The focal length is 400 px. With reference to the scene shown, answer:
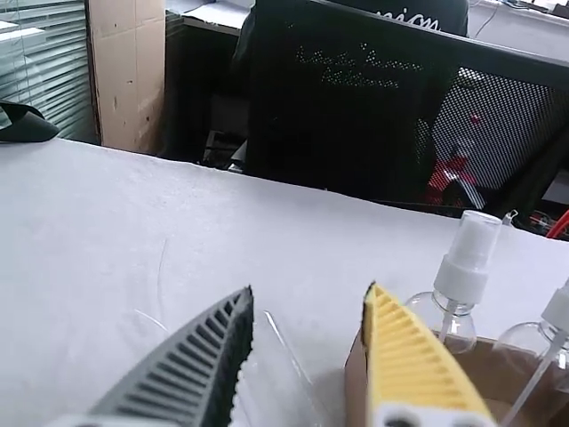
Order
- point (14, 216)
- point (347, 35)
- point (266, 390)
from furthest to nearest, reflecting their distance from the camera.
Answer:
point (347, 35) → point (14, 216) → point (266, 390)

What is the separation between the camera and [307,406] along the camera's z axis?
1.032 ft

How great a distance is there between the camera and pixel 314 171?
793 millimetres

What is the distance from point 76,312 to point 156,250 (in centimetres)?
10.6

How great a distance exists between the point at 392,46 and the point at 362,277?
0.378 m

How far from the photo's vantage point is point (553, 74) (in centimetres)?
60.6

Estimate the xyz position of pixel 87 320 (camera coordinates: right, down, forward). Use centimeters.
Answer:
(-17.1, 9.1, 34.8)

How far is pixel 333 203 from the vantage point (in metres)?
0.584

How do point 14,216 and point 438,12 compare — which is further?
point 438,12

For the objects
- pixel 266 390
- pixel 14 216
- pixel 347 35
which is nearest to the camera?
pixel 266 390

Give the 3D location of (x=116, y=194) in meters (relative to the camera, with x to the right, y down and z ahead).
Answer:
(-0.217, -0.027, 0.516)

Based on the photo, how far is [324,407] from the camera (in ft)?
1.035

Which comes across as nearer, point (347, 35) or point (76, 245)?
point (76, 245)

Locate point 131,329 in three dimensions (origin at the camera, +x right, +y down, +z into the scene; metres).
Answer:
(-0.133, 0.098, 0.347)

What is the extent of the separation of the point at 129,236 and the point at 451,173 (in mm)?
582

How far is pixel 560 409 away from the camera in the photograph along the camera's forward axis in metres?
0.300

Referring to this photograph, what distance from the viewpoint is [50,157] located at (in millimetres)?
567

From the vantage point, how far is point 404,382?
0.329 ft

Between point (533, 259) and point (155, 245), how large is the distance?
48.8 centimetres

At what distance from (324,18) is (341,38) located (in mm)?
40

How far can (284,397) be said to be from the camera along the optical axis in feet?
1.040

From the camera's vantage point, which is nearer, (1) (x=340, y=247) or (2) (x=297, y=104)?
(1) (x=340, y=247)
